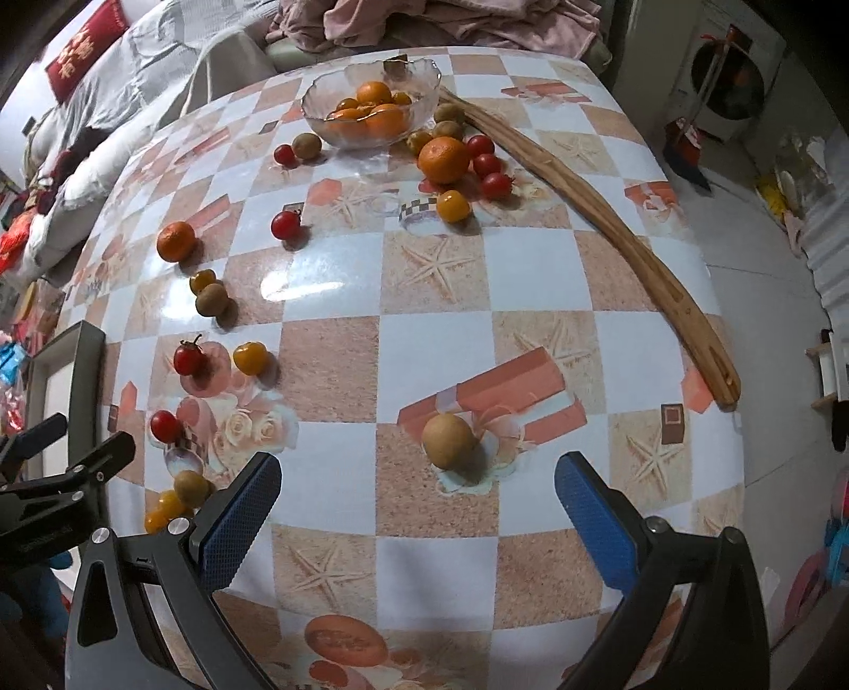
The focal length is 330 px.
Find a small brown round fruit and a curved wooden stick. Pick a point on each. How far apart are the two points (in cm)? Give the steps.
Small brown round fruit: pixel (449, 441), depth ≈ 15.0 cm
Curved wooden stick: pixel (667, 293), depth ≈ 16.4 cm
Offset in the image plane ≈ 17.1 cm
Depth offset = 16.4 - 15.0 = 1.4 cm
Total distance = √(offset in the image plane² + depth offset²) = √(17.1² + 1.4²) = 17.2 cm
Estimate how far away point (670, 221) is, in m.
0.188
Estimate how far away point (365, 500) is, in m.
0.165
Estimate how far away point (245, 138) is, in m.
0.274
